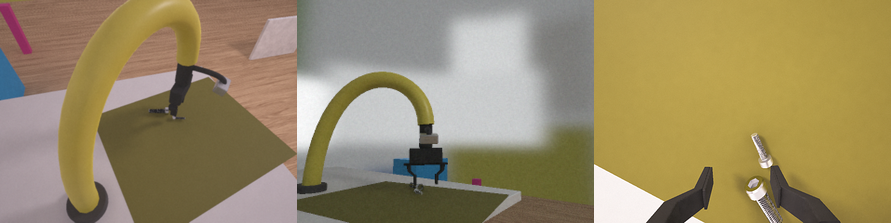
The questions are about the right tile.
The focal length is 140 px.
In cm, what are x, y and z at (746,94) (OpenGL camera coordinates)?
(0.5, 1.7, -15.0)

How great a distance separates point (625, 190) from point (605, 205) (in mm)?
39

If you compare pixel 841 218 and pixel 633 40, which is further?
pixel 841 218

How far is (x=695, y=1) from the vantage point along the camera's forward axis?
5.07 inches

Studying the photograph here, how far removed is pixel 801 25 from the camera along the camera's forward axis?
0.437 ft

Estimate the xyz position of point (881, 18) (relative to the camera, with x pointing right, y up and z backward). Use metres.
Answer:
(0.128, 0.085, -0.131)

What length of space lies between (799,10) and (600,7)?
0.593 feet

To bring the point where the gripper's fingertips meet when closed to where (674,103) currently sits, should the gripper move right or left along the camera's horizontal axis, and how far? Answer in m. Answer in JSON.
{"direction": "left", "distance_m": 0.072}

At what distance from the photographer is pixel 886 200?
184mm

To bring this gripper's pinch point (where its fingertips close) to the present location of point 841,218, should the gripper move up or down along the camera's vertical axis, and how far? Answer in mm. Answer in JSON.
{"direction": "down", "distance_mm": 79}

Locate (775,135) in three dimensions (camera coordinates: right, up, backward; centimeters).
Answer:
(3.7, -2.7, -16.1)

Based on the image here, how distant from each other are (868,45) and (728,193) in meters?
0.221

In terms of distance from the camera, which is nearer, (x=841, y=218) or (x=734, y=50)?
(x=734, y=50)

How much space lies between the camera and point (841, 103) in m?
0.152

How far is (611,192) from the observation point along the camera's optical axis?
0.602 ft

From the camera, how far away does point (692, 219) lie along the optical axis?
0.194m

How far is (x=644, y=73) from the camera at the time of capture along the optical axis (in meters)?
0.145

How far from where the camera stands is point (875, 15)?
0.131 metres

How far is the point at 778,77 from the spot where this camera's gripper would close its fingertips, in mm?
105

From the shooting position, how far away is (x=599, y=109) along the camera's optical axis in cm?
15.5

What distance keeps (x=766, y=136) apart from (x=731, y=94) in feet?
0.198

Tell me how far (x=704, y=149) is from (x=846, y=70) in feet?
0.566

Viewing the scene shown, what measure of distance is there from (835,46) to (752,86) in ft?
0.288

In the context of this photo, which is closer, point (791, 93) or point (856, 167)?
point (791, 93)

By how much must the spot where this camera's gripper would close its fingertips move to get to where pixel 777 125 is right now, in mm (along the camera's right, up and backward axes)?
(39, 48, -15)
